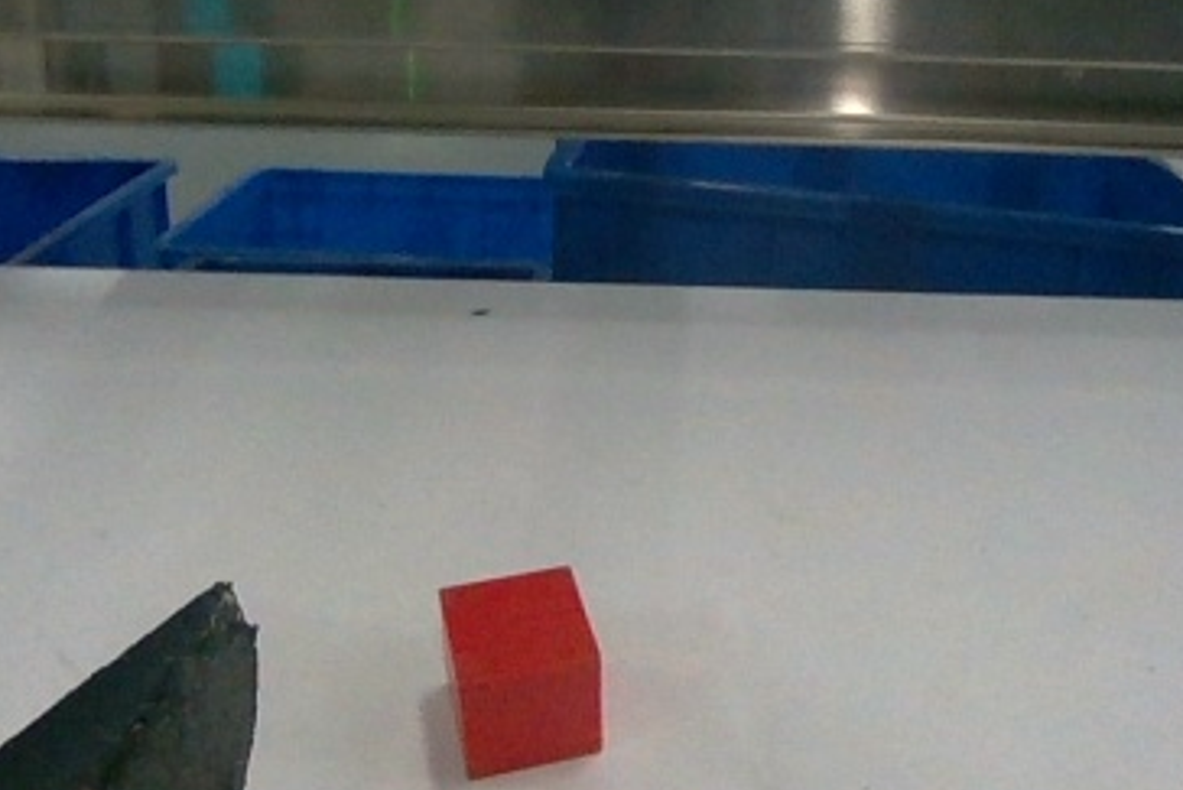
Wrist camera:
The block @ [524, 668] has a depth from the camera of 12.5 in.
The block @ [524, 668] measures 1.4 in across.
